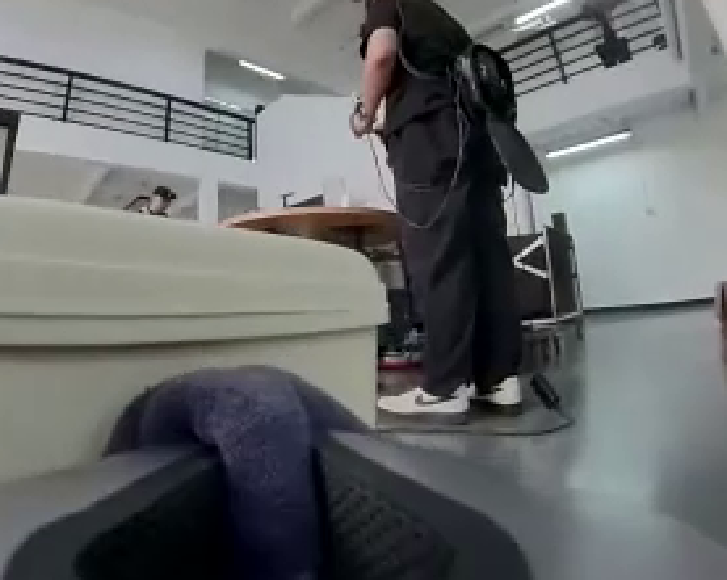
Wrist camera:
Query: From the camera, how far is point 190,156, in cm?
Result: I'd estimate 533cm.
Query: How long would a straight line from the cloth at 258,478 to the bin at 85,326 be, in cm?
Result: Close to 6cm.
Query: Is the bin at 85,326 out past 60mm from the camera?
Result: Yes.
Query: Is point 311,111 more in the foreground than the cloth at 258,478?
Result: No.
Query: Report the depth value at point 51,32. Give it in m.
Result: I'd estimate 3.81m.
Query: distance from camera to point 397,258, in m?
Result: That's 2.31m.
